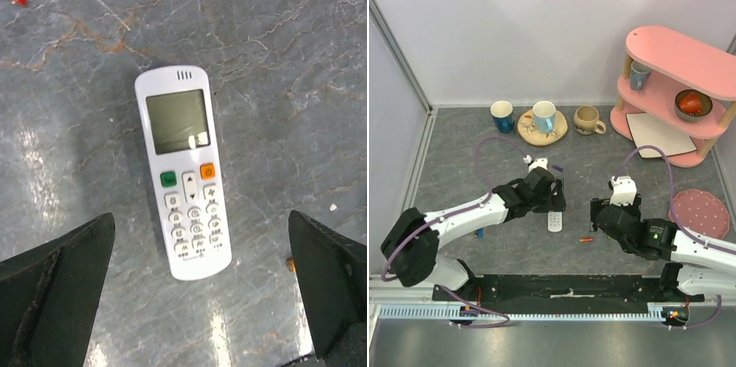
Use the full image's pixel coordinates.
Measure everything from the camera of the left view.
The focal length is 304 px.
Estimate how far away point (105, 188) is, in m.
0.20
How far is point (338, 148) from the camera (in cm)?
25.6
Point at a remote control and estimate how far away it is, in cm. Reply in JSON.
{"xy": [185, 170], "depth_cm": 19.7}
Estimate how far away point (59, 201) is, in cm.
19.8
